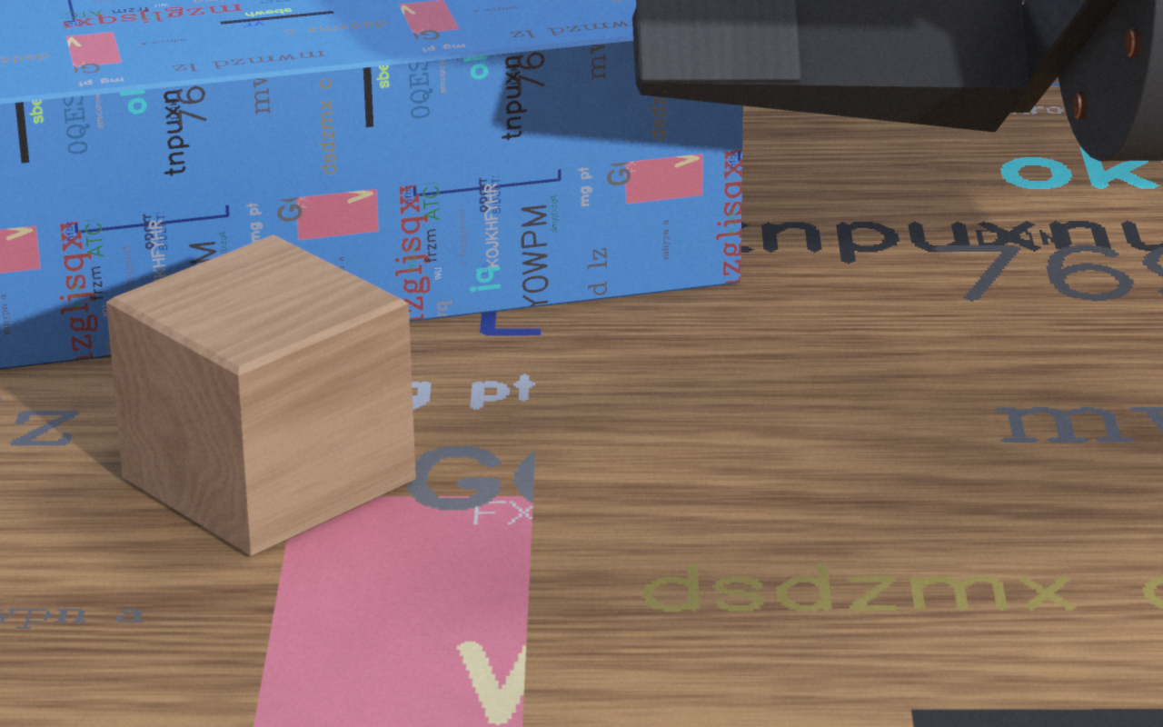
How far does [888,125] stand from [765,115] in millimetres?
30

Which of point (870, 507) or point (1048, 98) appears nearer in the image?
point (870, 507)

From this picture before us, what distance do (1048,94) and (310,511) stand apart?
259mm

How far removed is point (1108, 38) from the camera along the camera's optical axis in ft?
1.86

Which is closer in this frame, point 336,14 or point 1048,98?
point 336,14

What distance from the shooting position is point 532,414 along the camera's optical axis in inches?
24.59

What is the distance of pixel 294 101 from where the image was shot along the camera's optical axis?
24.81 inches

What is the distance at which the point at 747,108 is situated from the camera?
75.6 cm

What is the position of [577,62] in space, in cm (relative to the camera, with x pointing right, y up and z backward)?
(-0.1, 6.2, -64.1)

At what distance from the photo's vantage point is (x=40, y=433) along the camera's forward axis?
62.0 centimetres

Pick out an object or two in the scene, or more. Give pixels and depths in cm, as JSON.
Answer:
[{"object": "block", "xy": [263, 392], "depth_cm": 56.4}]

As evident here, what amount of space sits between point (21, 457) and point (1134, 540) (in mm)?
215

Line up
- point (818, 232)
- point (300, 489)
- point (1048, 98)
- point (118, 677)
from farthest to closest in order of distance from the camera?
point (1048, 98), point (818, 232), point (300, 489), point (118, 677)

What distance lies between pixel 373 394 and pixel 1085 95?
143mm

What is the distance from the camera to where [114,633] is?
21.90 inches

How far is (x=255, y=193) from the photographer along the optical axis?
0.64m

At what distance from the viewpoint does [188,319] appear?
57.6 cm

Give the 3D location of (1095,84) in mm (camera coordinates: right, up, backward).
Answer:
(94, 51, -576)
